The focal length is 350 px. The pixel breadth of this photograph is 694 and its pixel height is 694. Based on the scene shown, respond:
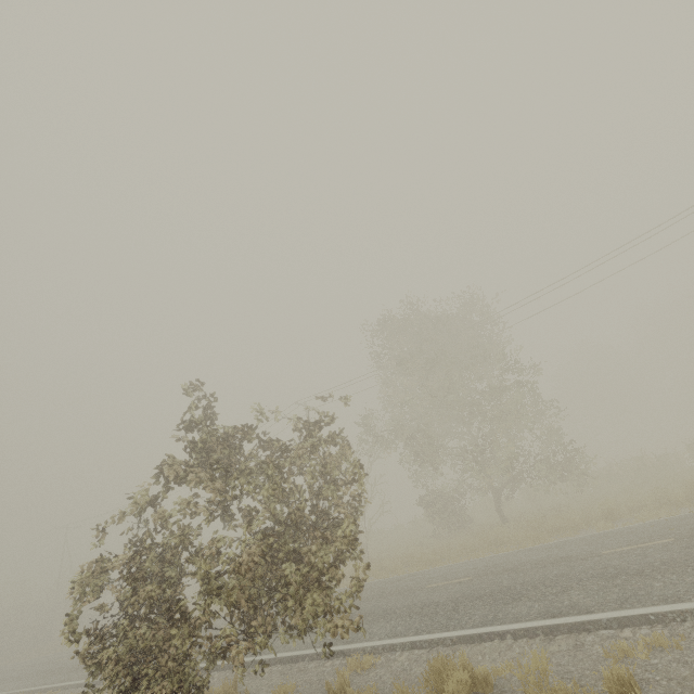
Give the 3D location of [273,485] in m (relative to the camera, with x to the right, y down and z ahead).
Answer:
(-1.34, 2.54, 6.37)

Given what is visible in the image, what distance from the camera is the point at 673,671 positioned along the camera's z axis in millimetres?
4172

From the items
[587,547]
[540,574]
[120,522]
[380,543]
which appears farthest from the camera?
[380,543]

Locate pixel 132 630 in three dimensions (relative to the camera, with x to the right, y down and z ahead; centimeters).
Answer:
(-373, 494, 604)

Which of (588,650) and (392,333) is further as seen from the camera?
(392,333)

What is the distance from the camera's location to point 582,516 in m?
14.1

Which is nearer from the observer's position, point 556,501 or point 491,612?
point 491,612

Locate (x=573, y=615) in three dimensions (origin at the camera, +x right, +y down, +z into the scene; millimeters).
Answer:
(3935, 4671, 6039)

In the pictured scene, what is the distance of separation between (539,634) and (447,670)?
221cm

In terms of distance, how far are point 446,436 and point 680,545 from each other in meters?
17.2

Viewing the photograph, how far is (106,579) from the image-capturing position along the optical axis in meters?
6.19

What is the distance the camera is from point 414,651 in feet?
22.8

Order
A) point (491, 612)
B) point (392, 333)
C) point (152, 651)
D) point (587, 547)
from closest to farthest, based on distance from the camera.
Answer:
point (152, 651)
point (491, 612)
point (587, 547)
point (392, 333)

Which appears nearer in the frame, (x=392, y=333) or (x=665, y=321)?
(x=392, y=333)

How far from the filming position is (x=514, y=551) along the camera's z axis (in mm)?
12430

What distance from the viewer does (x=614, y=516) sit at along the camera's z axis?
13211 millimetres

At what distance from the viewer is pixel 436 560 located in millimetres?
15688

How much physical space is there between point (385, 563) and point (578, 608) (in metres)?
14.0
